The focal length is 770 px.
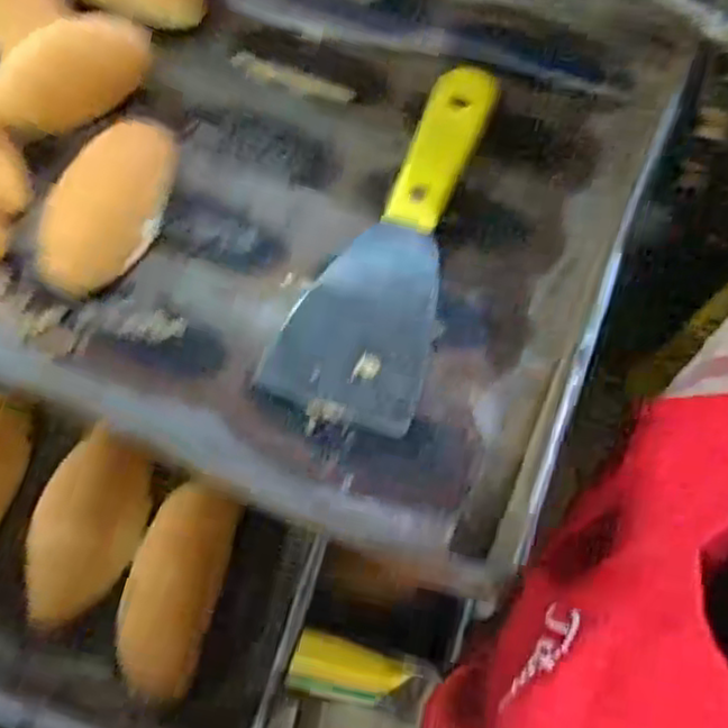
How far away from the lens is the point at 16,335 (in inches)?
14.00

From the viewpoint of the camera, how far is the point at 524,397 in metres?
0.347

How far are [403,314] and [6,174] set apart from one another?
0.687 ft

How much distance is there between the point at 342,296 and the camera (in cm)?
36.9

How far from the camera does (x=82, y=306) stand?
362 millimetres

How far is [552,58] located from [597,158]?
0.246ft

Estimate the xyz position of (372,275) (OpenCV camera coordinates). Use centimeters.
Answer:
(0.4, -4.3, 37.1)

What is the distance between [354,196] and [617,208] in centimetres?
13.5

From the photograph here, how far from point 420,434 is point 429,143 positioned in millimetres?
153

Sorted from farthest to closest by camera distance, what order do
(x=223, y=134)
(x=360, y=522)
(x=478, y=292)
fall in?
(x=223, y=134) > (x=478, y=292) > (x=360, y=522)

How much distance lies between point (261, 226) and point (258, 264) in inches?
0.88

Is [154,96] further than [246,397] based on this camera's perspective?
Yes

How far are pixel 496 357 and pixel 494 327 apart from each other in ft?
0.051

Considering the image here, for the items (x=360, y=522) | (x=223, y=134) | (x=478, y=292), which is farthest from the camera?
(x=223, y=134)

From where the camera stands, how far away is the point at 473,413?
346 mm

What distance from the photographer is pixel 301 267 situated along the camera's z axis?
37.7 cm

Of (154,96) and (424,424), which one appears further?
(154,96)

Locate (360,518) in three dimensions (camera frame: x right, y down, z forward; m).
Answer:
(-0.002, 0.066, 0.328)

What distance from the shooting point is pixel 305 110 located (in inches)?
16.50

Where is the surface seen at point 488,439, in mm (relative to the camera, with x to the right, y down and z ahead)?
(55, 34, 339)

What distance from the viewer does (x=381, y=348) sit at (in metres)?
0.358

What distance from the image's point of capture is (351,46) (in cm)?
44.7

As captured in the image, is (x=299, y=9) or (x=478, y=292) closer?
(x=478, y=292)
